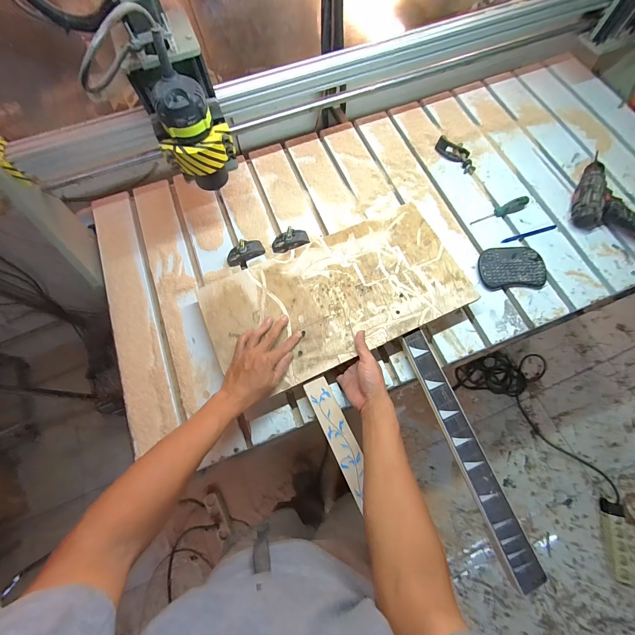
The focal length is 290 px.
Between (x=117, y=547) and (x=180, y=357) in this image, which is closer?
(x=117, y=547)

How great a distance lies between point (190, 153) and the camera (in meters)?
0.47

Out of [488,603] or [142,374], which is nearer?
[142,374]

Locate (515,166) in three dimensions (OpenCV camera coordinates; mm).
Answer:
(500, -382, 742)

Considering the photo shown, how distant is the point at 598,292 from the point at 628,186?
1.078ft

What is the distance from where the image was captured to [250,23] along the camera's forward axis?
817 millimetres

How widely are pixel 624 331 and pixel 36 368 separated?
2.81m

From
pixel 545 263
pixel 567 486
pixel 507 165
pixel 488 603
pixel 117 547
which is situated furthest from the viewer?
pixel 567 486

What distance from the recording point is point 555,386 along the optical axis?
1.33m

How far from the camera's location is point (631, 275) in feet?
2.09

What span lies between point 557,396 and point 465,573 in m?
0.84

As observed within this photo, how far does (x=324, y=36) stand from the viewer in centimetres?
72.7

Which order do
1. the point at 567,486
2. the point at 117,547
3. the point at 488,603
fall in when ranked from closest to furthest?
the point at 117,547, the point at 488,603, the point at 567,486

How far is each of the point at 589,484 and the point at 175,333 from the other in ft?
5.35

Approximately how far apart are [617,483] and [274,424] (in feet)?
4.94

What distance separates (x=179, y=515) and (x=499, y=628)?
4.132 feet

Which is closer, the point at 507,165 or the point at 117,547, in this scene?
the point at 117,547

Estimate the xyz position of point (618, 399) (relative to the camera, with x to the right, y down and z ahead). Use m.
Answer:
(1.276, 0.346, 1.241)

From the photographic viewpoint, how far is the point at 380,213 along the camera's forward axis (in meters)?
0.70

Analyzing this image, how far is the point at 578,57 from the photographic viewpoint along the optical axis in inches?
33.13

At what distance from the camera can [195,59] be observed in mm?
451

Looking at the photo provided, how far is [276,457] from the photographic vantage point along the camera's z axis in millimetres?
1263

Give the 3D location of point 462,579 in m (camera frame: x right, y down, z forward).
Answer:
(0.548, 0.992, 1.109)
